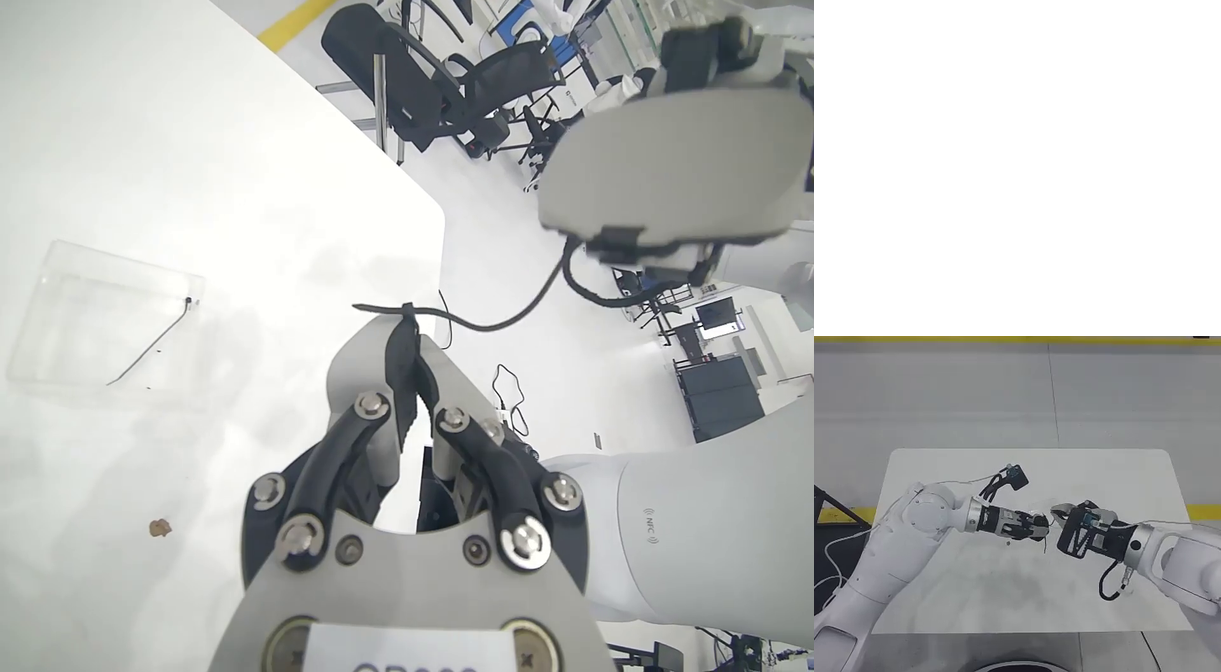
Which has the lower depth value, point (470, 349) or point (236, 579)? Point (236, 579)
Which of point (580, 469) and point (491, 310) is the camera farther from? Point (491, 310)
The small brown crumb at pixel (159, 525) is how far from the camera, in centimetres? 19.6 cm
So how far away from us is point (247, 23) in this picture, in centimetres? 132.9 cm
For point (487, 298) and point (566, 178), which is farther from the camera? Point (487, 298)
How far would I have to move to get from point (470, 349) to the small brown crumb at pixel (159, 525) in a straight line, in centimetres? 170.5 cm
